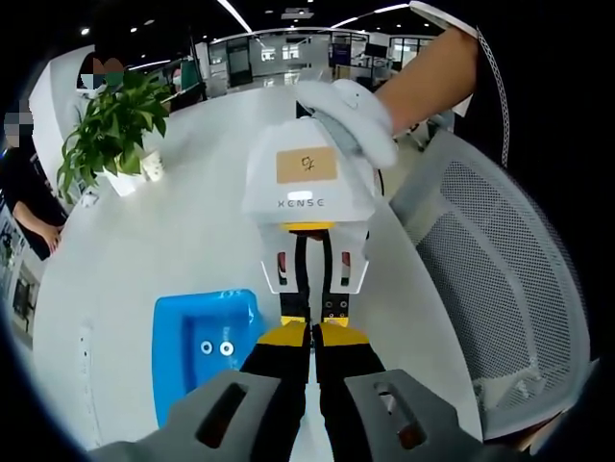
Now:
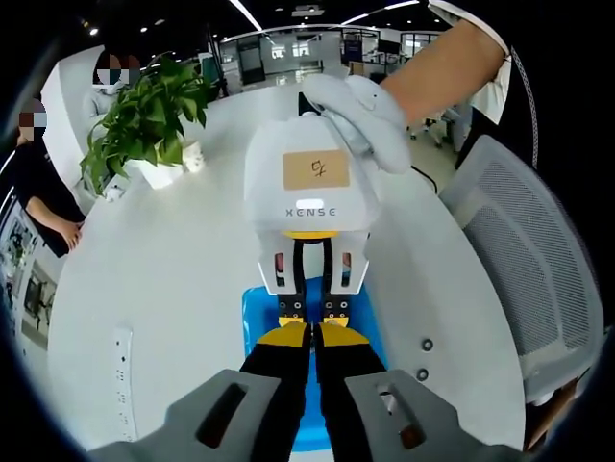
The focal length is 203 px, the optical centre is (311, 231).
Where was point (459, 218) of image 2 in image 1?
[414, 227]
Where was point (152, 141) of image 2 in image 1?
[112, 154]
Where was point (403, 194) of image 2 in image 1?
hidden
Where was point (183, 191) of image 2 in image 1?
[145, 199]
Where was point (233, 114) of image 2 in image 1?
[204, 119]
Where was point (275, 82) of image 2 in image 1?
[262, 84]
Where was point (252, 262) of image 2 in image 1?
[181, 272]
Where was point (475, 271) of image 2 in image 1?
[424, 292]
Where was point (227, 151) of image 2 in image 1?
[186, 159]
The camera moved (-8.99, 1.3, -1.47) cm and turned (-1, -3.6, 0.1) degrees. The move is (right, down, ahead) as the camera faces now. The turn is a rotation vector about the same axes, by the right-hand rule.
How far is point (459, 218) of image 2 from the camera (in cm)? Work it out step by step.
In image 1: (414, 227)
Lens distortion: too large to triangulate
Depth by eye ≈ 31.3 cm
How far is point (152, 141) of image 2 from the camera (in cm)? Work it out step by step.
In image 1: (112, 154)
Lens distortion: too large to triangulate
Depth by eye ≈ 30.4 cm
